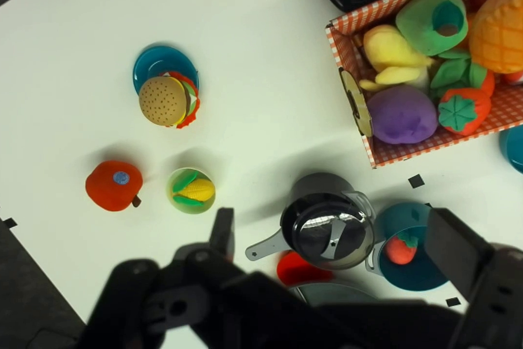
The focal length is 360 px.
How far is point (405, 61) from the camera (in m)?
0.415
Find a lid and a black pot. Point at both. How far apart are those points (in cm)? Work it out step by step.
Lid: pixel (316, 242), depth ≈ 49.6 cm
Black pot: pixel (319, 186), depth ≈ 49.4 cm
Gap in the image plane ≈ 7.7 cm
Depth gap = 49.6 − 49.4 = 0.2 cm
Straight-line distance = √(gap in the image plane² + depth gap²) = √(7.7² + 0.2²) = 7.7 cm
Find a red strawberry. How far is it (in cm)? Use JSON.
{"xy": [399, 250], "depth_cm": 53.9}
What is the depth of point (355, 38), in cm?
45.5
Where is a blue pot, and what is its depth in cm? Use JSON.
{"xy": [414, 273], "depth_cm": 55.4}
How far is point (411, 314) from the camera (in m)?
0.092
